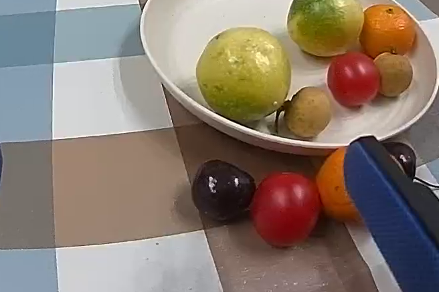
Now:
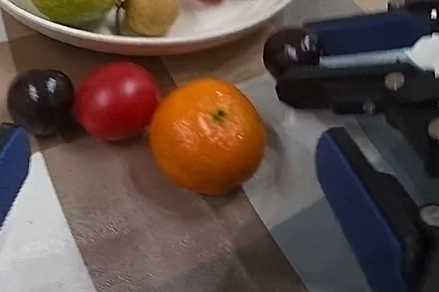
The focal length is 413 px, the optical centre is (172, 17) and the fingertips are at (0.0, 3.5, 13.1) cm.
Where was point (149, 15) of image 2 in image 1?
[308, 121]
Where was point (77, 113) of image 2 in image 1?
[254, 208]
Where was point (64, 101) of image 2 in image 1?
[246, 197]
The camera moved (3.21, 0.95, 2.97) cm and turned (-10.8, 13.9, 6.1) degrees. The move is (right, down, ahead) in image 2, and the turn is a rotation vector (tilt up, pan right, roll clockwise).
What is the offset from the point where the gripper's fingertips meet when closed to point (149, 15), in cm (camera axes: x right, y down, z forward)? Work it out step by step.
In image 1: (308, 121)
Lens distortion: too large to triangulate
Depth ≈ 18.9 cm
Right of the camera = (x - centre x) × depth / focal length = (149 - 172) × 18.9 / 413 = -1.1 cm
Down from the camera = (y - centre y) × depth / focal length = (15 - 17) × 18.9 / 413 = -0.1 cm
Offset = (right, down, depth) - fingertips = (-1.1, -0.1, 18.9) - (0.0, 3.5, 13.1) = (-1.1, -3.6, 5.8) cm
Between the fingers? no
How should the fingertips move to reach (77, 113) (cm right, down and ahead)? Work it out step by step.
In image 1: (254, 208)
Lens distortion: too large to triangulate
Depth ≈ 14.6 cm
Right of the camera ≈ -3.5 cm
Down from the camera ≈ 3.6 cm
Offset = (right, down, depth) - fingertips = (-3.5, 3.6, 14.6) - (0.0, 3.5, 13.1) = (-3.5, 0.1, 1.5) cm
Between the fingers? no
